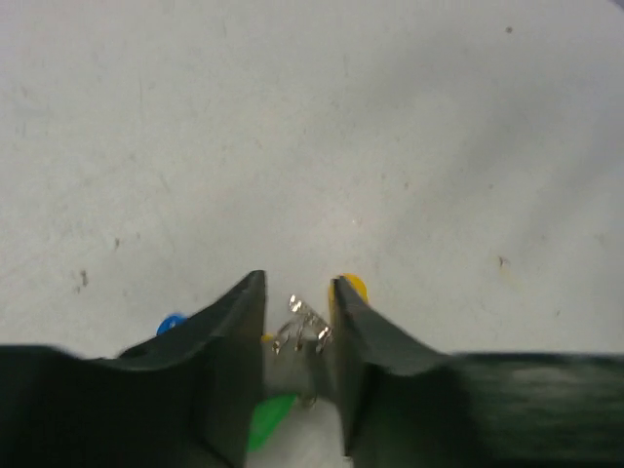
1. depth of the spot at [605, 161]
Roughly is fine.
35 cm
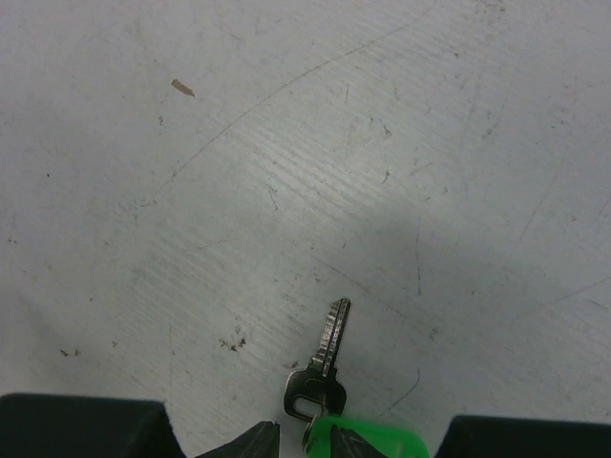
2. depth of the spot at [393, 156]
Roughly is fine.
14 cm
